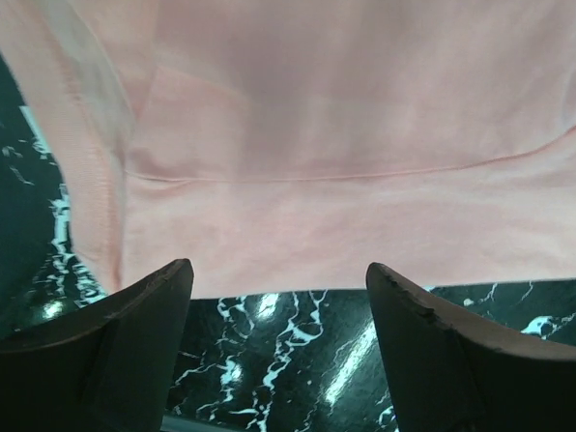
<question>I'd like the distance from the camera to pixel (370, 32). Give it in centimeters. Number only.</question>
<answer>16.3</answer>
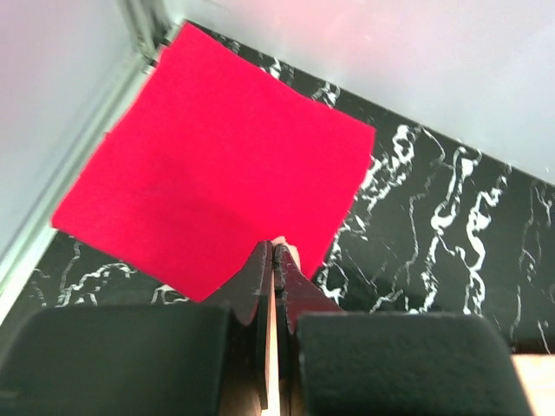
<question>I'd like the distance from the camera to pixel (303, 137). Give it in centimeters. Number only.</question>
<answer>32.3</answer>
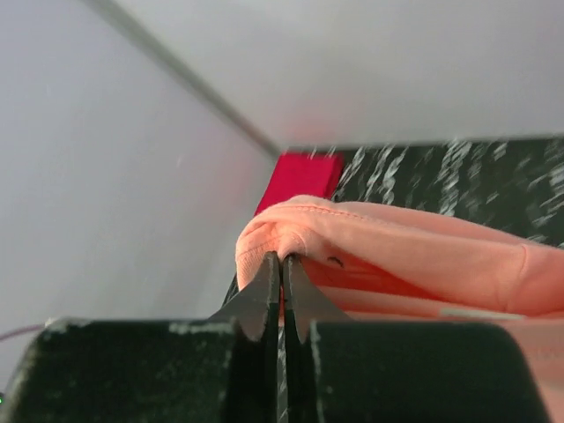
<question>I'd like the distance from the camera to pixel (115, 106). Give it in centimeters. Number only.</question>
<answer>76.5</answer>
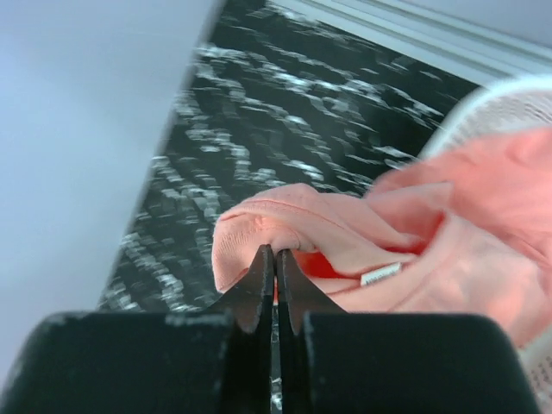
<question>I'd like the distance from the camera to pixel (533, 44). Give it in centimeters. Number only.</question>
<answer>38.2</answer>
